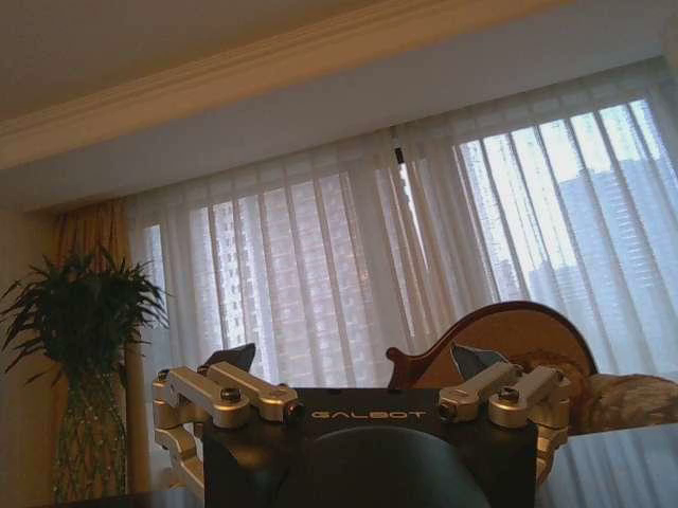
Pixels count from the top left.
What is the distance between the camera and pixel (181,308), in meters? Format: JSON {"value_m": 2.74}
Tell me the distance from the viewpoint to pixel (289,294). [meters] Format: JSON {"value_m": 2.61}
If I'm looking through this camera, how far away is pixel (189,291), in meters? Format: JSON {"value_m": 2.75}
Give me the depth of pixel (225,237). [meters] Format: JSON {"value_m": 2.78}
